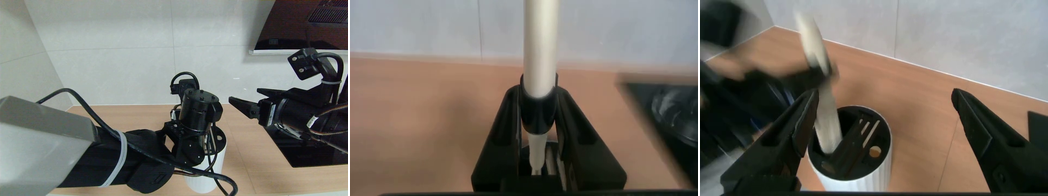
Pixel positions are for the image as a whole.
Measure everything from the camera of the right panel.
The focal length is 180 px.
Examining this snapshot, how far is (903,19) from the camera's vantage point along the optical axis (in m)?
0.66

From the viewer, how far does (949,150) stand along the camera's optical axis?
513mm

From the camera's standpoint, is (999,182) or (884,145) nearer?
(999,182)

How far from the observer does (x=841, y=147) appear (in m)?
0.30

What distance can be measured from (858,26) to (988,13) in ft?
1.62

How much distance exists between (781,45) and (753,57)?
16.0cm

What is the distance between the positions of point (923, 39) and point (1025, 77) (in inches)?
14.47

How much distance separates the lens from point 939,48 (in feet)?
2.19

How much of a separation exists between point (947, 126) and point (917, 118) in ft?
0.31

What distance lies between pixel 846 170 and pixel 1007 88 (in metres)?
0.67

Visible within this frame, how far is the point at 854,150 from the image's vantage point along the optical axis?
0.30 metres

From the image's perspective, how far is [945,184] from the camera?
0.45 metres

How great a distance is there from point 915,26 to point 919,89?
9.26 inches

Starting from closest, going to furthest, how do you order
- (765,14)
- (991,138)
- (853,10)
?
(991,138), (853,10), (765,14)

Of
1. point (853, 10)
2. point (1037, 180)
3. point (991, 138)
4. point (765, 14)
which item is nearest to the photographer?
point (1037, 180)

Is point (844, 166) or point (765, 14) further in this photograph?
point (765, 14)

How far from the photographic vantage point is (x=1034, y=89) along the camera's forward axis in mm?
608

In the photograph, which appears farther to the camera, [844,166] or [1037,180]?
[844,166]

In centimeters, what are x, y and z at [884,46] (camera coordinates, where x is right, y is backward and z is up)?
(4.8, -79.0, 23.0)

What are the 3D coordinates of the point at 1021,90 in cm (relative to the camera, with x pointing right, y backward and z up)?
(53.1, -63.4, 2.4)

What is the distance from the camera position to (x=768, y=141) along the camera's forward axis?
80 mm

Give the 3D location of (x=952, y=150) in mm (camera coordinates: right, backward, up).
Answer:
(230, -514, -153)

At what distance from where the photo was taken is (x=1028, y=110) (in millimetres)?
609
